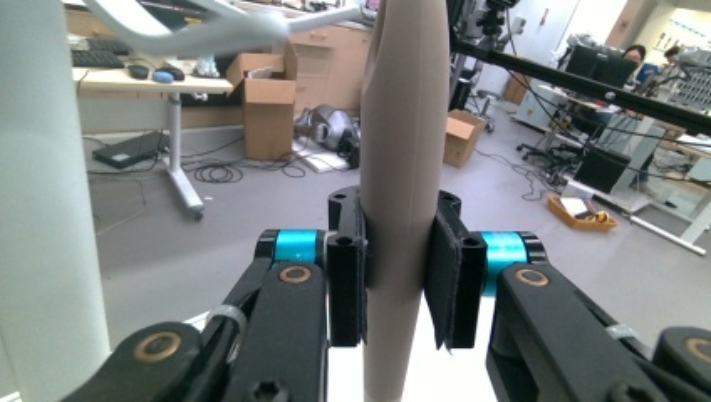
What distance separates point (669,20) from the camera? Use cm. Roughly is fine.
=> about 438 cm
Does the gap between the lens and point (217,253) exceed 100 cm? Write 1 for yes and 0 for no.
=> 1
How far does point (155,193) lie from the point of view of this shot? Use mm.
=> about 1767 mm
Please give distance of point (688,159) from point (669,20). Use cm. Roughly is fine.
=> about 170 cm
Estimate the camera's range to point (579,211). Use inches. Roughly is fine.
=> about 103 in
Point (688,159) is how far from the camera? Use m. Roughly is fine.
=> about 4.33 m
